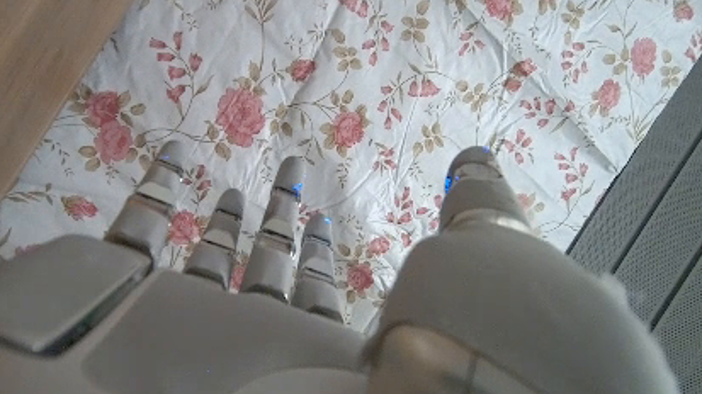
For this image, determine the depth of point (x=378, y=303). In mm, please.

700

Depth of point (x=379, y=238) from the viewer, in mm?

684

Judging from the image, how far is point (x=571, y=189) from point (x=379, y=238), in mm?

394

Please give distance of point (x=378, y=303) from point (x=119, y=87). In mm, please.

544

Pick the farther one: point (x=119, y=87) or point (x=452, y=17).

point (x=452, y=17)

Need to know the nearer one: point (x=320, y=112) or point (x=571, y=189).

point (x=320, y=112)

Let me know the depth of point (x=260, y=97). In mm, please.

600

